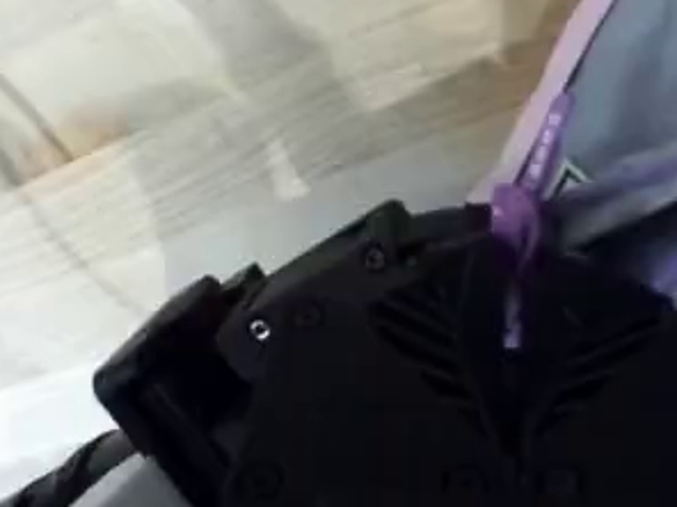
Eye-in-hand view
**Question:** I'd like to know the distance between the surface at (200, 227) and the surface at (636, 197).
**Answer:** approx. 20.8 centimeters

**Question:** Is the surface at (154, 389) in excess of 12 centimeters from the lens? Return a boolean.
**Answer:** true

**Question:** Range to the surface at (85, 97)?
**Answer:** approx. 34.6 centimeters

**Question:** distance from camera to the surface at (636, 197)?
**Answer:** approx. 20.7 centimeters

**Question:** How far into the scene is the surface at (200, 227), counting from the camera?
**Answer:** approx. 36.7 centimeters

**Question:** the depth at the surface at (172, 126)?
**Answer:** approx. 33.9 centimeters

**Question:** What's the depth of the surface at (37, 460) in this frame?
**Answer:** approx. 52.3 centimeters

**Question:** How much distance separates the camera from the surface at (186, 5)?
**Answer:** approx. 30.4 centimeters

